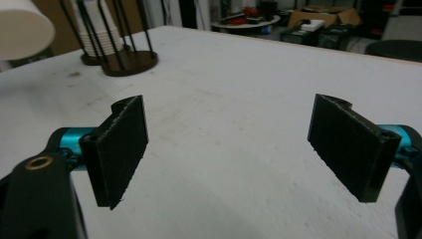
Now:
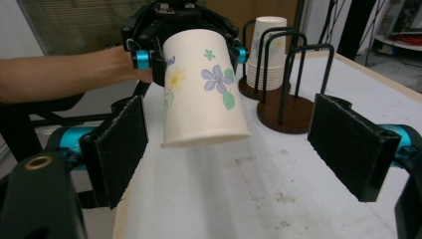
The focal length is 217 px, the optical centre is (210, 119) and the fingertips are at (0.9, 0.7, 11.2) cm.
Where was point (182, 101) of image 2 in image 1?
out of view
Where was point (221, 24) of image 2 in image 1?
out of view
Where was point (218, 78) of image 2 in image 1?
out of view
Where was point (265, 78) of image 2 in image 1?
[99, 43]
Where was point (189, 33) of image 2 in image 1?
out of view
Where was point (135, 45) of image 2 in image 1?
out of view
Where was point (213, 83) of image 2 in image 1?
out of view
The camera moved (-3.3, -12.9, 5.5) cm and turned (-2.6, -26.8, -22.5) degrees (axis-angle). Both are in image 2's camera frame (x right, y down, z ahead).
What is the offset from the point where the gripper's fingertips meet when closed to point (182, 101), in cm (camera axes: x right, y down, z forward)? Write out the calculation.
Match in image 1: out of view, so can't triangulate
Estimated depth ≈ 14.5 cm
Right of the camera = (x − centre x) × depth ÷ focal length = (182 − 210) × 14.5 ÷ 217 = -1.9 cm
Down from the camera = (y − centre y) × depth ÷ focal length = (101 − 119) × 14.5 ÷ 217 = -1.2 cm
Offset = (right, down, depth) − fingertips = (-1.9, -1.2, 14.5) − (0.9, 0.7, 11.2) = (-2.8, -1.9, 3.3) cm
Between the fingers? no
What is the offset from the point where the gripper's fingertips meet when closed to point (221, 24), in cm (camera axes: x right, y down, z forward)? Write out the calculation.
Match in image 1: out of view, so can't triangulate
Estimated depth ≈ 22.8 cm
Right of the camera = (x − centre x) × depth ÷ focal length = (221 − 210) × 22.8 ÷ 217 = 1.2 cm
Down from the camera = (y − centre y) × depth ÷ focal length = (24 − 119) × 22.8 ÷ 217 = -10.0 cm
Offset = (right, down, depth) − fingertips = (1.2, -10.0, 22.8) − (0.9, 0.7, 11.2) = (0.3, -10.7, 11.6) cm
Between the fingers? no
